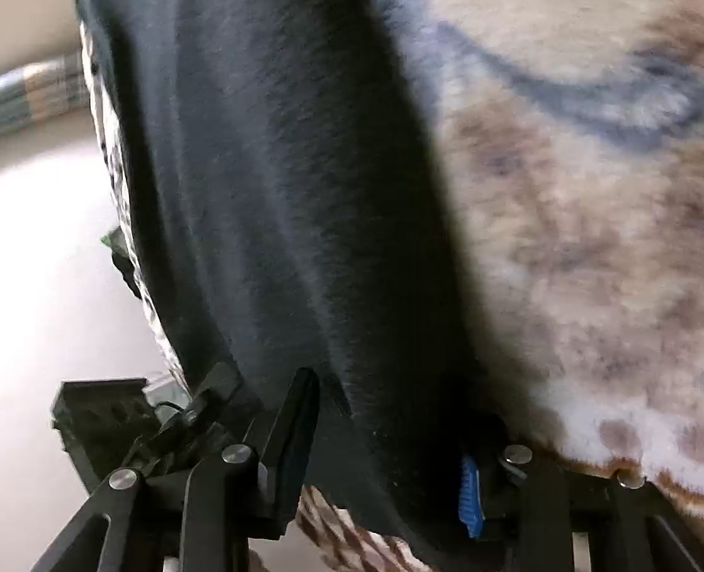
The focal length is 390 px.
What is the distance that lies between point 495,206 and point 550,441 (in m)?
0.061

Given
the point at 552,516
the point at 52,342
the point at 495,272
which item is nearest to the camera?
the point at 552,516

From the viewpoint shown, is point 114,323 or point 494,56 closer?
point 494,56

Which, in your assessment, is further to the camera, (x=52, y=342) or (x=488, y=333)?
(x=52, y=342)

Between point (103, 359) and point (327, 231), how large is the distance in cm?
195.2

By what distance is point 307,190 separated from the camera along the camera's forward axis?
0.277 feet

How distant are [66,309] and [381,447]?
1.996 meters

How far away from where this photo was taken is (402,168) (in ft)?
0.264

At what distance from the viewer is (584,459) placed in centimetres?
7.7

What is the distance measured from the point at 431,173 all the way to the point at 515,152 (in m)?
0.022

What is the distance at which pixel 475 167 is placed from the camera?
2.86 inches

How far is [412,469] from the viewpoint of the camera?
0.097 metres

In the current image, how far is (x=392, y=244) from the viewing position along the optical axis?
0.083m

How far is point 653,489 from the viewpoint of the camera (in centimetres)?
5.7

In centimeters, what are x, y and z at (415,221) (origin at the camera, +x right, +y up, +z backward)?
(1.4, 1.4, -8.3)

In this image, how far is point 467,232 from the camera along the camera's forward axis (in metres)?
0.081

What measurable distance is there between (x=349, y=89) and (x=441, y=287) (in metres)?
0.049

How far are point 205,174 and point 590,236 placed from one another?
0.134 metres

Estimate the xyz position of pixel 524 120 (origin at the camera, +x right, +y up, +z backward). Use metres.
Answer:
(0.030, 0.029, -0.060)

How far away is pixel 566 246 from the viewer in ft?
0.208

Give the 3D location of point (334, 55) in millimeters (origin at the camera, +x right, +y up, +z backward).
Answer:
(-5, 51, -74)

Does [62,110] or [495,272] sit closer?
[495,272]

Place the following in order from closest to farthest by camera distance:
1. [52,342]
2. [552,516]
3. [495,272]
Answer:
[552,516] → [495,272] → [52,342]
